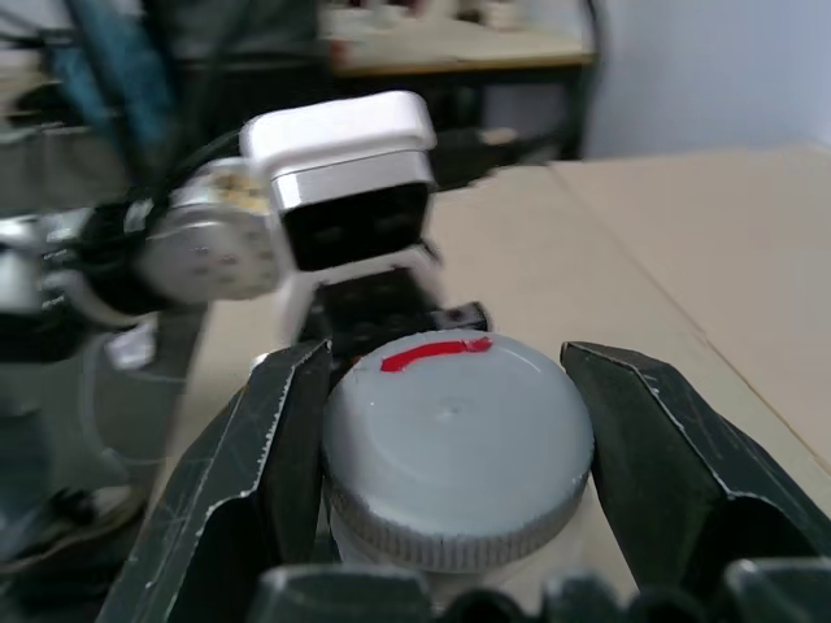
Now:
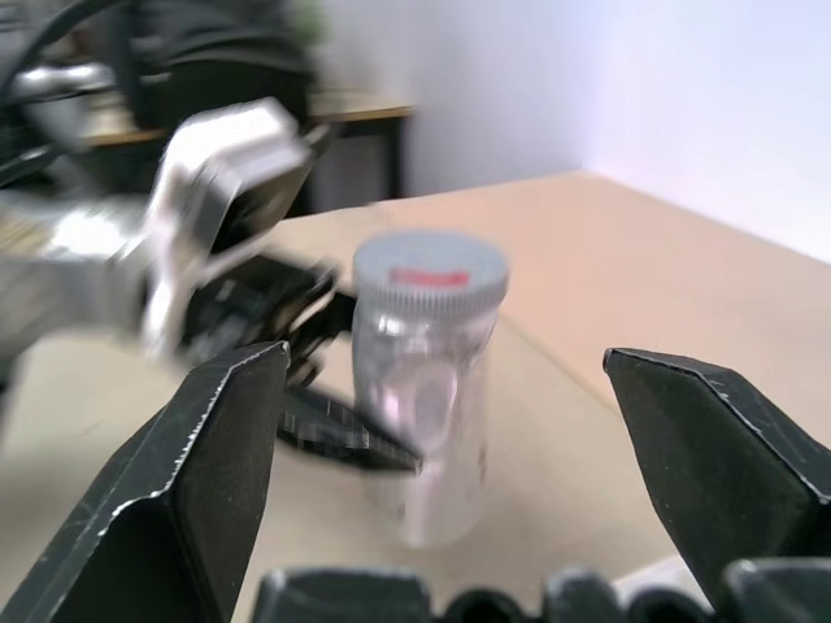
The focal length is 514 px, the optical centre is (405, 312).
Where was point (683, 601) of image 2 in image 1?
on the gripper
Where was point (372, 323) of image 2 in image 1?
moved
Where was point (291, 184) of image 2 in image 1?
moved
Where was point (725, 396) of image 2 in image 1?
on the gripper
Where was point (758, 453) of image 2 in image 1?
on the gripper
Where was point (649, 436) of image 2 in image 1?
on the gripper
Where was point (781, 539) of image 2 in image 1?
on the gripper
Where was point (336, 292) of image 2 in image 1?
moved
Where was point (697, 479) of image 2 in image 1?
on the gripper
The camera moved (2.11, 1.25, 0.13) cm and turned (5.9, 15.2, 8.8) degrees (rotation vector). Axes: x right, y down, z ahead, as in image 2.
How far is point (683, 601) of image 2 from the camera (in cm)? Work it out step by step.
Same point in image 1: it moves with the camera, so can't triangulate
Estimated depth ≈ 5.1 cm
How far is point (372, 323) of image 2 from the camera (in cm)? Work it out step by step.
Same point in image 1: it moved, so can't triangulate
Estimated depth ≈ 18.4 cm
